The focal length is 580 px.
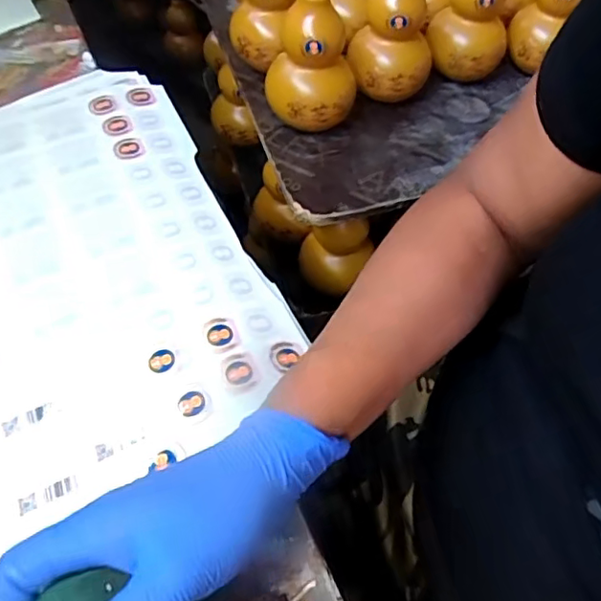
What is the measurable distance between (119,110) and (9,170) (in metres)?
0.108

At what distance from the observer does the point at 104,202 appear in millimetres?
464

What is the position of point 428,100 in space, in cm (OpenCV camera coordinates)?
(16.2, -25.2, 72.0)

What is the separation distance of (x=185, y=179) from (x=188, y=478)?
298 millimetres

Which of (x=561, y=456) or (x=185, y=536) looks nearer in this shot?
(x=185, y=536)

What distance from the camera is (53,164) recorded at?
1.618ft

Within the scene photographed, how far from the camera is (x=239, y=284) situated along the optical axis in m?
0.427

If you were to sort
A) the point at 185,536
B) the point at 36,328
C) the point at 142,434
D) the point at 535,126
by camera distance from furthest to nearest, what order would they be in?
the point at 36,328
the point at 142,434
the point at 535,126
the point at 185,536

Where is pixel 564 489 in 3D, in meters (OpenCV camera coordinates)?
(0.132, 0.095, 0.284)

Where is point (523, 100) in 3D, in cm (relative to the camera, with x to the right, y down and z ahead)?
(12.1, -10.9, 30.6)

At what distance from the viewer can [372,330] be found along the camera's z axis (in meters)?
0.305

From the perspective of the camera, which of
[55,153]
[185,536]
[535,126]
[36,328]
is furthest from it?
[55,153]

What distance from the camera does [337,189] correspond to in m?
0.632

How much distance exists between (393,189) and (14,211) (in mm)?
363

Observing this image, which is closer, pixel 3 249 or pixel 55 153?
pixel 3 249

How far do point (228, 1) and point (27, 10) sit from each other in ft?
1.049

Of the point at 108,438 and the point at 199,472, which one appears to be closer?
the point at 199,472

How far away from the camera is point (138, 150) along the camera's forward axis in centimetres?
50.4

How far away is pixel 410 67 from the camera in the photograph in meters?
0.679

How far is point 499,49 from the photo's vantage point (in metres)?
0.707

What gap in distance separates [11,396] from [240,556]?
0.210 metres

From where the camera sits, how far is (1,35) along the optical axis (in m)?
0.620

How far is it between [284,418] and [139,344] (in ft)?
0.518
